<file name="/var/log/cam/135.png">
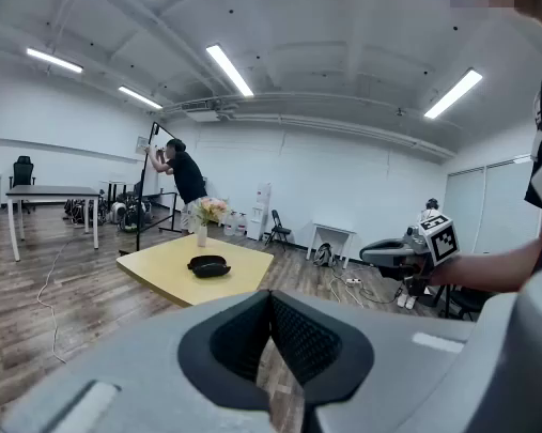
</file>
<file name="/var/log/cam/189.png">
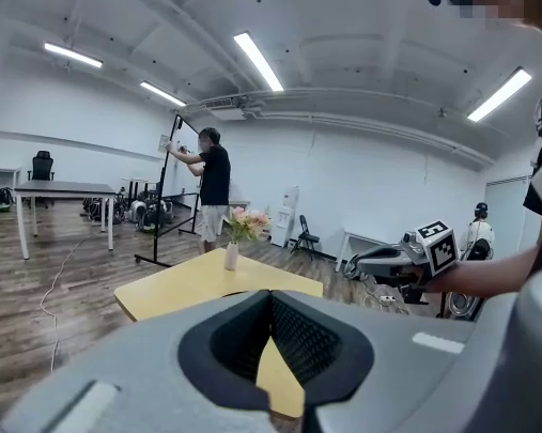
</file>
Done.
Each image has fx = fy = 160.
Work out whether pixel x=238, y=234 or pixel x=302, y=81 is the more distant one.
Pixel x=302, y=81.
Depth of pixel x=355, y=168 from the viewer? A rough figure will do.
11 ft.
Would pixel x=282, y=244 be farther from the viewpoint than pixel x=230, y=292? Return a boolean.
True
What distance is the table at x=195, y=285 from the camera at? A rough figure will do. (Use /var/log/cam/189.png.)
2 ft.
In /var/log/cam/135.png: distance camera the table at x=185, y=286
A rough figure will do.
2 ft.
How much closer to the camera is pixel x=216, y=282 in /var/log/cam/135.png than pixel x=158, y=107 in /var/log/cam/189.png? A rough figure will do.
10 ft.
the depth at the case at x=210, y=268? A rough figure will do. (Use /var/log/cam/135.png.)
2 ft.
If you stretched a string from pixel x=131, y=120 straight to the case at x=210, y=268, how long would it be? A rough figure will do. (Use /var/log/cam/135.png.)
20 ft.
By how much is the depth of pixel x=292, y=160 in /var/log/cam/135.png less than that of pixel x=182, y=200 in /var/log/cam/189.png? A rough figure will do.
4 ft.
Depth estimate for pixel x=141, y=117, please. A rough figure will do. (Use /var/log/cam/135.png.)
13 ft.
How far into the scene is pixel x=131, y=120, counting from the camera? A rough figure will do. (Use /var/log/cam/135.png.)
12 ft.
